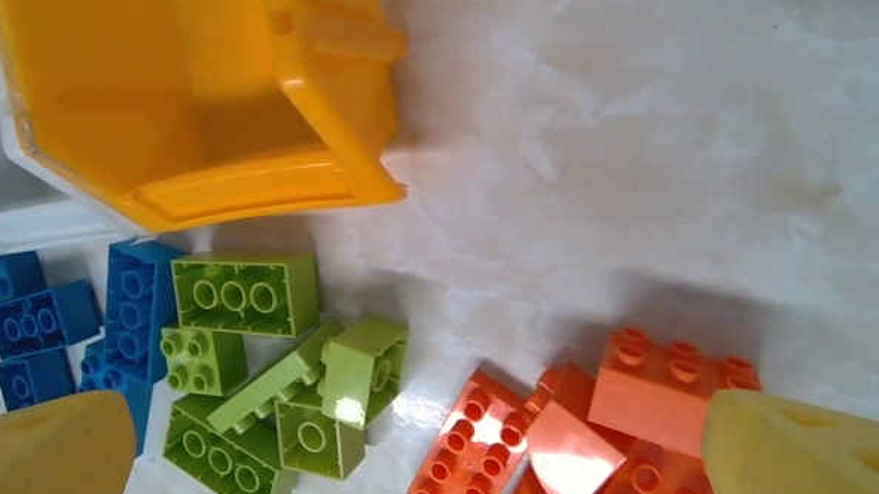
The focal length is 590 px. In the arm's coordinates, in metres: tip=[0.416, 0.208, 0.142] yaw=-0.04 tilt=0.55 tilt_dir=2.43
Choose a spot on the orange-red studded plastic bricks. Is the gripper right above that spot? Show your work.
Orange-red studded plastic bricks: pixel (668, 378)
Going straight down, the gripper lands at: (572, 255)
Gap right in the picture ≈ 0.034 m
Gap up in the picture ≈ -0.030 m
Picture right, in the arm's axes = (cos(yaw), sin(yaw)) = (cos(-0.04), sin(-0.04)) = (0.999, -0.040)
Picture up, in the arm's axes = (-sin(yaw), cos(yaw)) = (0.040, 0.999)
Move = gap right × picture right + gap up × picture up = 0.034 × (0.999, -0.040) + (-0.030) × (0.040, 0.999) = (0.033, -0.031) m
Target = tip + move = (0.416, 0.208) + (0.033, -0.031) = (0.449, 0.177) m
Distance to move = √(0.033² + (-0.031)²) = 0.045 m
Lined up (within 0.02 m)? 0.045 ≥ 0.02, so no
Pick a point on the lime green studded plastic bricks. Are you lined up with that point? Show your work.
Lime green studded plastic bricks: pixel (244, 293)
Going straight down, the gripper lands at: (572, 255)
Gap right in the picture ≈ -0.130 m
Gap up in the picture ≈ -0.023 m
Picture right, in the arm's axes = (cos(yaw), sin(yaw)) = (cos(-0.04), sin(-0.04)) = (0.999, -0.040)
Picture up, in the arm's axes = (-sin(yaw), cos(yaw)) = (0.040, 0.999)
Move = gap right × picture right + gap up × picture up = -0.130 × (0.999, -0.040) + (-0.023) × (0.040, 0.999) = (-0.131, -0.018) m
Target = tip + move = (0.416, 0.208) + (-0.131, -0.018) = (0.285, 0.190) m
Distance to move = √((-0.131)² + (-0.018)²) = 0.132 m
Lined up (within 0.02 m)? 0.132 ≥ 0.02, so no
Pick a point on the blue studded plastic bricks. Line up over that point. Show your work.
Blue studded plastic bricks: pixel (133, 304)
Going straight down, the gripper lands at: (572, 255)
Gap right in the picture ≈ -0.198 m
Gap up in the picture ≈ -0.036 m
Picture right, in the arm's axes = (cos(yaw), sin(yaw)) = (cos(-0.04), sin(-0.04)) = (0.999, -0.040)
Picture up, in the arm's axes = (-sin(yaw), cos(yaw)) = (0.040, 0.999)
Move = gap right × picture right + gap up × picture up = -0.198 × (0.999, -0.040) + (-0.036) × (0.040, 0.999) = (-0.199, -0.028) m
Target = tip + move = (0.416, 0.208) + (-0.199, -0.028) = (0.217, 0.180) m
Distance to move = √((-0.199)² + (-0.028)²) = 0.201 m
Lined up already (within 0.02 m)? 0.201 ≥ 0.02, so no
